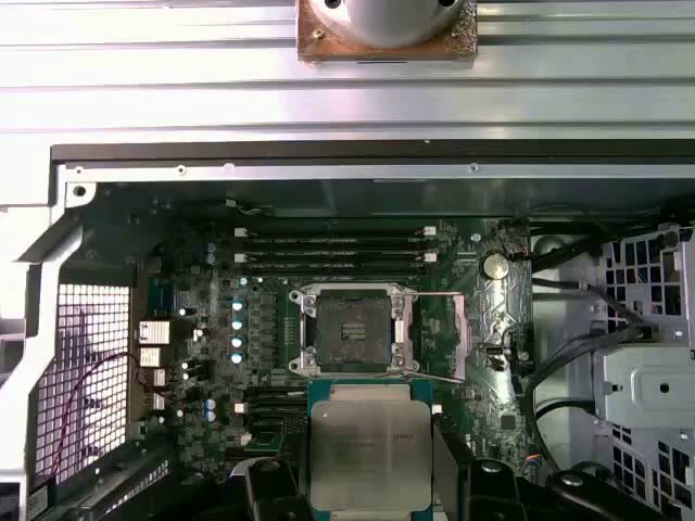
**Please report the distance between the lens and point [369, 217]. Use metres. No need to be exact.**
0.35m

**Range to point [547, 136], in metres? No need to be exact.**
0.37m

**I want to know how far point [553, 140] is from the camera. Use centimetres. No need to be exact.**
20cm

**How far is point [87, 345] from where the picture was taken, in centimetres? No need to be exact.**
26cm

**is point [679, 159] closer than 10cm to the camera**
no

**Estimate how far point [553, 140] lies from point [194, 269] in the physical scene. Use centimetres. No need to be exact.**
27cm

